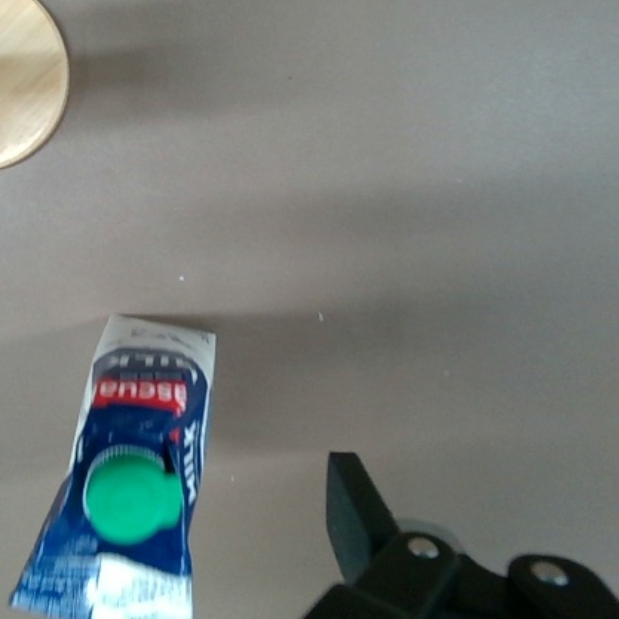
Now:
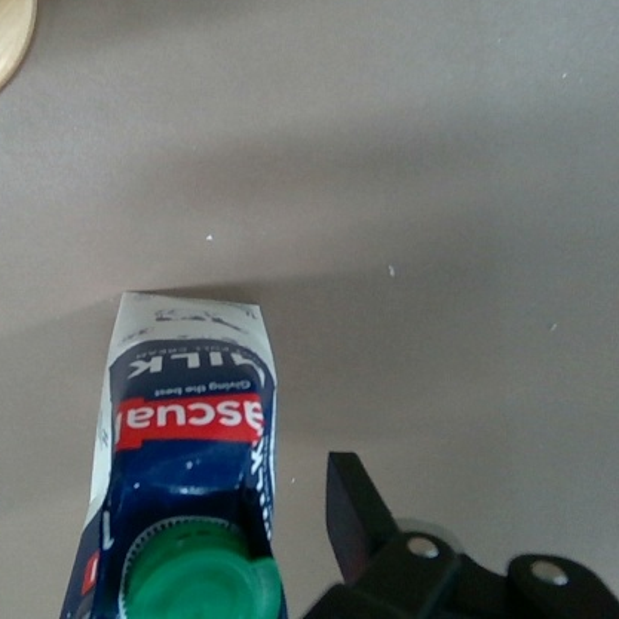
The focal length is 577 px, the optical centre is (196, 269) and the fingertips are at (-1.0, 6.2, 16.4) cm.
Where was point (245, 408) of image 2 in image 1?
[176, 391]
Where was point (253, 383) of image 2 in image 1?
[185, 378]
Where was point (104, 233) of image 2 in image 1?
[101, 267]
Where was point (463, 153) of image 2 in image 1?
[379, 229]
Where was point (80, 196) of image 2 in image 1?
[86, 237]
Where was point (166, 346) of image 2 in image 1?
[134, 351]
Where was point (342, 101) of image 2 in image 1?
[290, 183]
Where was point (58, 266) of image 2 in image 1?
[63, 289]
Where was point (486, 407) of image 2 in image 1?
[387, 432]
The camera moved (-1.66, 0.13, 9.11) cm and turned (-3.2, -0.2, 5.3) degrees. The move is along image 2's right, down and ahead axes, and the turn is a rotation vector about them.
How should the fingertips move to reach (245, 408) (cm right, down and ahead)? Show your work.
In image 1: (176, 391)
Lens distortion: small
With the camera's turn undone = (176, 391) rotated by (3.2, 0.2, -5.3) degrees = (188, 359)
Disparity in x = 188 - 245 = -57 px
Pixels from centre = 188 - 196 = -8 px
Depth = (focal length * move right - pixels from centre * move ahead) / disparity = (577 * (-1.66) - (-8) * 9.11) / (-57) = (-957.82 - (-72.88)) / (-57) = -884.94 / (-57) = 15.5 cm
Right of the camera = (x - centre x) * depth / focal length = (245 - 196) * 15.5 / 577 = 1.3 cm
Down from the camera = (y - centre y) * depth / focal length = (408 - 269) * 15.5 / 577 = 3.7 cm
From the fingertips = (right, down, depth) - fingertips = (1.3, 3.7, 15.5) - (-1.0, 6.2, 16.4) = (2.3, -2.5, -0.9) cm
Would closing now pinch that exact spot? no
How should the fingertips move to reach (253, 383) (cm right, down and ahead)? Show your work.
In image 1: (185, 378)
Lens distortion: small
With the camera's turn undone = (185, 378) rotated by (3.2, 0.2, -5.3) degrees = (196, 345)
Disparity in x = 196 - 253 = -57 px
Pixels from centre = 196 - 196 = 0 px
Depth = (focal length * move right - pixels from centre * move ahead) / disparity = (577 * (-1.66) - 0 * 9.11) / (-57) = (-957.82 - 0) / (-57) = -957.82 / (-57) = 16.8 cm
Right of the camera = (x - centre x) * depth / focal length = (253 - 196) * 16.8 / 577 = 1.7 cm
Down from the camera = (y - centre y) * depth / focal length = (383 - 269) * 16.8 / 577 = 3.3 cm
From the fingertips = (right, down, depth) - fingertips = (1.7, 3.3, 16.8) - (-1.0, 6.2, 16.4) = (2.7, -2.9, 0.4) cm
Would closing now pinch that exact spot? no
